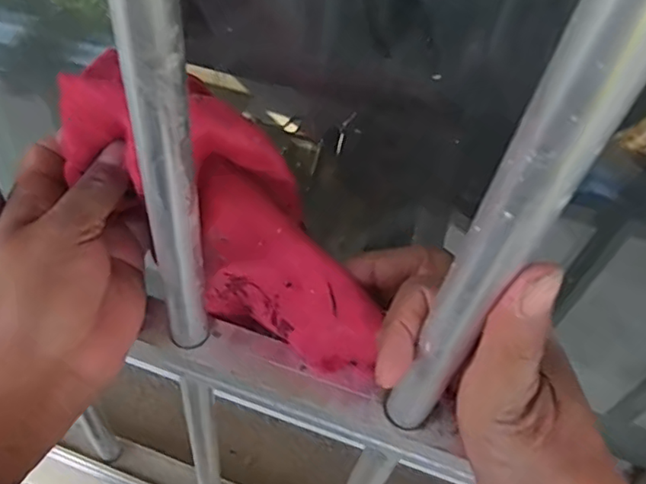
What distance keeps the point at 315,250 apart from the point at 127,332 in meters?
0.107

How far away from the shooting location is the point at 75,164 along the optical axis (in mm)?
311

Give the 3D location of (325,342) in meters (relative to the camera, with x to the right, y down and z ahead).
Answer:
(0.000, 0.055, 0.320)

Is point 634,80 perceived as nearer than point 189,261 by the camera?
Yes

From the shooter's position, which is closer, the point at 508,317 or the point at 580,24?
the point at 580,24

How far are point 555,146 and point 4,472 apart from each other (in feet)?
0.954

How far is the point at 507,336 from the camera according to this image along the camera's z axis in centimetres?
22.1

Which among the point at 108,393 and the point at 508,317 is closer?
the point at 508,317

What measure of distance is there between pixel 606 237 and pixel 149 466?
48.9 cm

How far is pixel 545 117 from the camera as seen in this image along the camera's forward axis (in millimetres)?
166

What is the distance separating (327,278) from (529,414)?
0.367 ft

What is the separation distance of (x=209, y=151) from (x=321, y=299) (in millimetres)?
97

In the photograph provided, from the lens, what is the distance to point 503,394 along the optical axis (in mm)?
234

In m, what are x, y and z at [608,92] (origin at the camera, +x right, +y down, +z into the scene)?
(0.068, -0.036, 0.152)

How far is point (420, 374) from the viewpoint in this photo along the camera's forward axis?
283 millimetres

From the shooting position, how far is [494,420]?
0.779 feet

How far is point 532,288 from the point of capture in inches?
8.18

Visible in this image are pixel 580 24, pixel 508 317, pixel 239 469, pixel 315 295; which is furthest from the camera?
pixel 239 469

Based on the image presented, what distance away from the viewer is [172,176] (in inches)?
8.85

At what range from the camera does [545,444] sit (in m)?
0.235

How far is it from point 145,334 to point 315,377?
10.2 cm

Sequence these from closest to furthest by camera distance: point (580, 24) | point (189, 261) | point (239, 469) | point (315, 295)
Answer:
1. point (580, 24)
2. point (189, 261)
3. point (315, 295)
4. point (239, 469)

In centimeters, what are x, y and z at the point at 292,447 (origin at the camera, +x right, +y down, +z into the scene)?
(-3.7, 23.0, 64.9)
